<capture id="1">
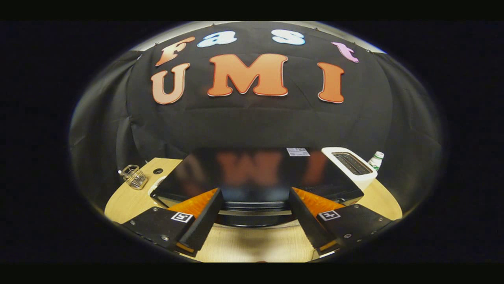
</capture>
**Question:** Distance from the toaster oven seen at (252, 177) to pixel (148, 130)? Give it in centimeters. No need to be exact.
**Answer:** 83 cm

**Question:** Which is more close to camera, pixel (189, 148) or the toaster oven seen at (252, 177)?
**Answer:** the toaster oven seen at (252, 177)

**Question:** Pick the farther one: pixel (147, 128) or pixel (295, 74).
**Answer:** pixel (147, 128)

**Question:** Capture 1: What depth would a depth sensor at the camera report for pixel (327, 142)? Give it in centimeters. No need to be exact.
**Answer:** 61 cm

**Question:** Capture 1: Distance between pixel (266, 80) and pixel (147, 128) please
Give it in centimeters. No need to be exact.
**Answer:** 79 cm

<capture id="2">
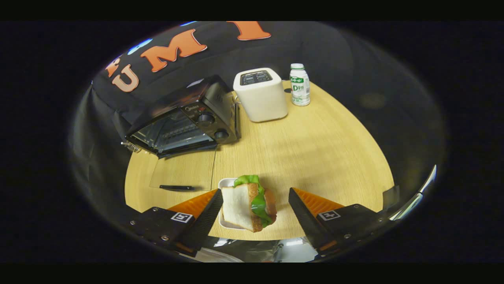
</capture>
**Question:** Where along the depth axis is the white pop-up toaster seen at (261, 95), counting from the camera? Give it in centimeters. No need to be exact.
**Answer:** 29 cm

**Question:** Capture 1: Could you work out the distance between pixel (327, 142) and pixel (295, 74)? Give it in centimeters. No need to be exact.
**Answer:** 42 cm

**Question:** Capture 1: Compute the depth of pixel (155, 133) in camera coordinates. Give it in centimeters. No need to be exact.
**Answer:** 63 cm

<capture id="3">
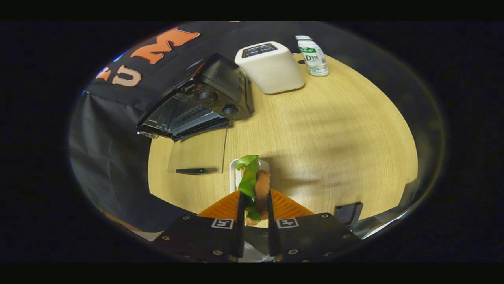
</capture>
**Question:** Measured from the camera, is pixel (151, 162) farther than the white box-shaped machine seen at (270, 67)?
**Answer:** yep

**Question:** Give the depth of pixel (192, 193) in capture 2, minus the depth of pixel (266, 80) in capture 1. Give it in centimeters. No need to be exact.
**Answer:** -19 cm

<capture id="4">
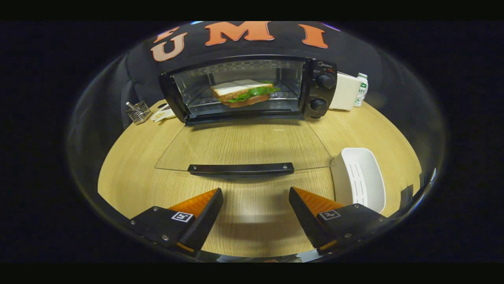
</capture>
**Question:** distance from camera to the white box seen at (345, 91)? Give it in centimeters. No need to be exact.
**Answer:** 27 cm

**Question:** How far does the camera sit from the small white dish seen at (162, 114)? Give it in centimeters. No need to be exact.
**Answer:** 41 cm

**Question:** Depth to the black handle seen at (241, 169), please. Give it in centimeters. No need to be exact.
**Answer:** 19 cm

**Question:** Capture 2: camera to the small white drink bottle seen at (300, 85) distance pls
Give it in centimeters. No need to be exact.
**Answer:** 32 cm

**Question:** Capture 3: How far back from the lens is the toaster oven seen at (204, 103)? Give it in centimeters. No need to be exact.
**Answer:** 21 cm

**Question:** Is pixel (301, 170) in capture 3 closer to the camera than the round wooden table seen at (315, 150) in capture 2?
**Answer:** yep

